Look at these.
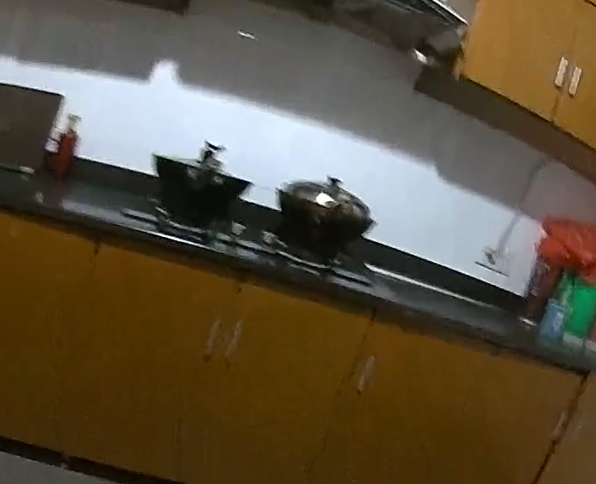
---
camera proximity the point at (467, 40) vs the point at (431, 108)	the point at (467, 40)
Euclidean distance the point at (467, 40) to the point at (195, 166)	0.94 m
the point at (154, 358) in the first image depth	1.38 m
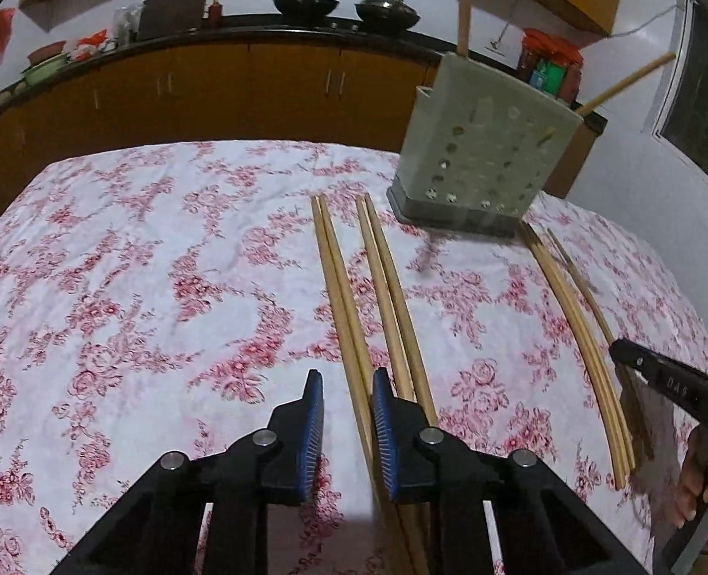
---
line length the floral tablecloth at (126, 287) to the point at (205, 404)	0.10 m
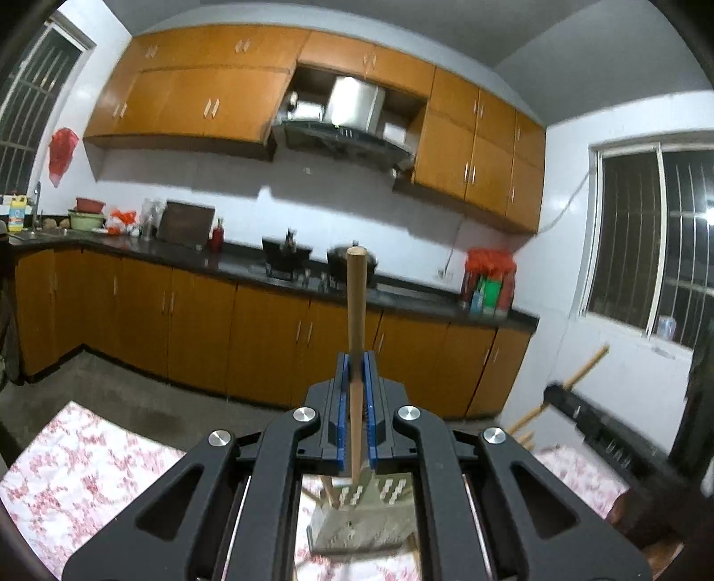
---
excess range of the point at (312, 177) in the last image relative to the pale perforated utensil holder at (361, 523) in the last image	1.59 m
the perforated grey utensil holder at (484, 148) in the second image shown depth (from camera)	0.20 m
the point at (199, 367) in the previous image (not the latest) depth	0.14 m
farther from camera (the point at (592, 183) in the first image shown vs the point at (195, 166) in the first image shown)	the point at (592, 183) in the first image shown
